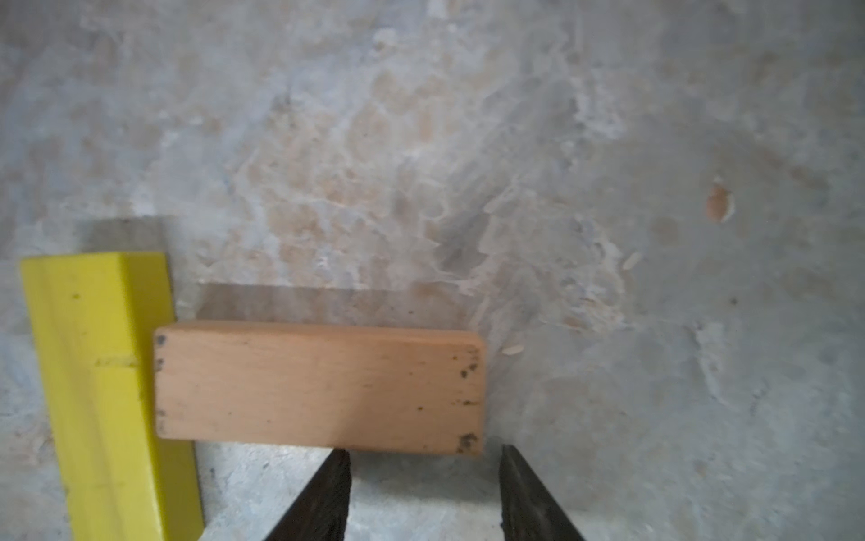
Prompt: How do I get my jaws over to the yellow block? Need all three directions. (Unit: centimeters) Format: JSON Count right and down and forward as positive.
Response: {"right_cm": -9, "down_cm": -5, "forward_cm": 1}

